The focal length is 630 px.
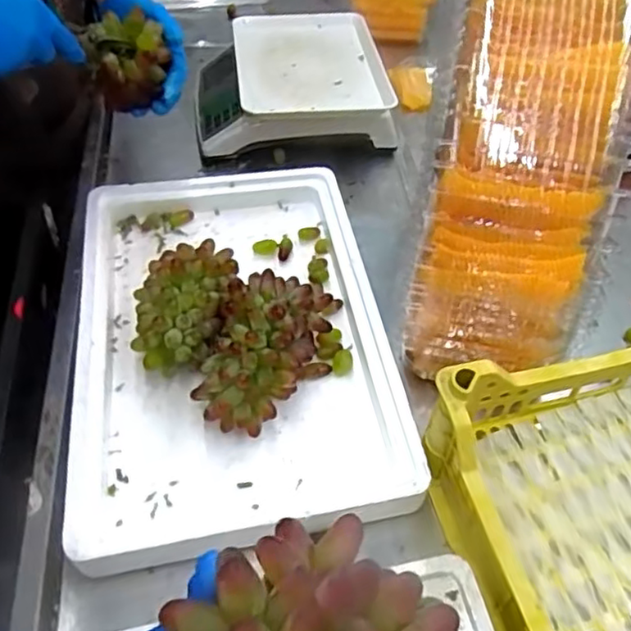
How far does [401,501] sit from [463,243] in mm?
233

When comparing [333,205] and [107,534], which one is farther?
[333,205]

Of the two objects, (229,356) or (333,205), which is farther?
(333,205)

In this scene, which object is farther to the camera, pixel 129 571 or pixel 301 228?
pixel 301 228

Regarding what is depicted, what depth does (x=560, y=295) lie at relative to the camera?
0.548m

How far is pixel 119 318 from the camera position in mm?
687

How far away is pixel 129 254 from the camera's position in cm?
75.0

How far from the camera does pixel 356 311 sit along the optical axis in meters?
0.680

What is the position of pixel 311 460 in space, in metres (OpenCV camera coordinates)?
(-0.003, 0.133, 0.585)

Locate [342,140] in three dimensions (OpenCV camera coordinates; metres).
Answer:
(0.038, -0.250, 0.886)

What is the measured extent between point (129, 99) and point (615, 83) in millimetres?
506

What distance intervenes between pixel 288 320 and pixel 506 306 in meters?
0.201

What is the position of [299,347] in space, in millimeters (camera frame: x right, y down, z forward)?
(-15, 30, 593)

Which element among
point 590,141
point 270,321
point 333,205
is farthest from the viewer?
point 333,205

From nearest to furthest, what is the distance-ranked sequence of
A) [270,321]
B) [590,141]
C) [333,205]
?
[590,141], [270,321], [333,205]

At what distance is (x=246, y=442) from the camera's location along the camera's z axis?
59.8cm

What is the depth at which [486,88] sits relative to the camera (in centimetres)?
51.8

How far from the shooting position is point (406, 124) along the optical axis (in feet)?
3.239

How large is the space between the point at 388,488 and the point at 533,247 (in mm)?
243

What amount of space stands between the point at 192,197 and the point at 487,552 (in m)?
0.526

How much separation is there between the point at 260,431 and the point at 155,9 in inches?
18.99

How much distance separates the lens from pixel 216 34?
113.9 centimetres

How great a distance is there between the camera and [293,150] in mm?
896
